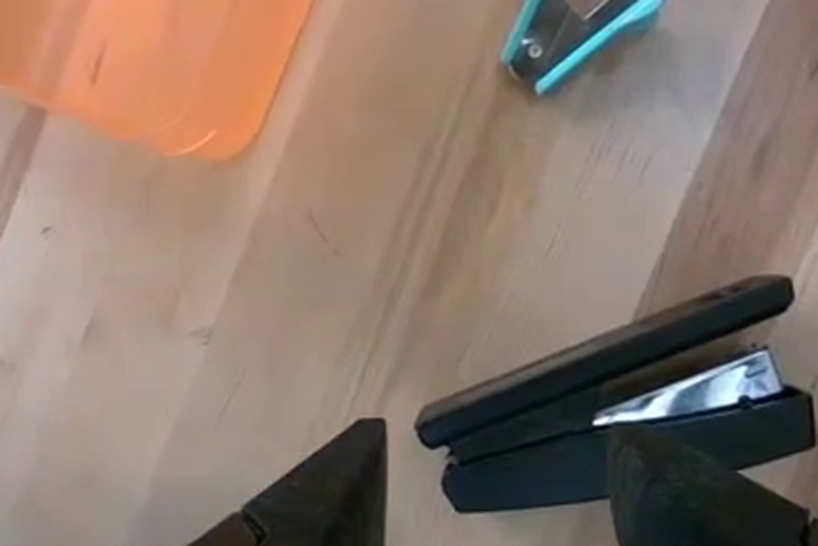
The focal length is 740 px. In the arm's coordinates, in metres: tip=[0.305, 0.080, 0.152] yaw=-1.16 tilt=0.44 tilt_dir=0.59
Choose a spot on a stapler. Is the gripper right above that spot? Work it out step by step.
Stapler: at (615, 389)
Going straight down, the gripper lands at: (500, 436)
Gap right in the picture ≈ 0.036 m
Gap up in the picture ≈ 0.015 m
Picture right, in the arm's axes = (cos(yaw), sin(yaw)) = (cos(-1.16), sin(-1.16)) = (0.399, -0.917)
Picture up, in the arm's axes = (-sin(yaw), cos(yaw)) = (0.917, 0.399)
Move = gap right * picture right + gap up * picture up = 0.036 * (0.399, -0.917) + 0.015 * (0.917, 0.399) = (0.028, -0.027) m
New position = tip + move = (0.305, 0.080) + (0.028, -0.027) = (0.333, 0.053) m
Distance to move = sqrt(0.028^2 + (-0.027)^2) = 0.039 m
Lined up (within 0.02 m)? 0.039 >= 0.02, so no
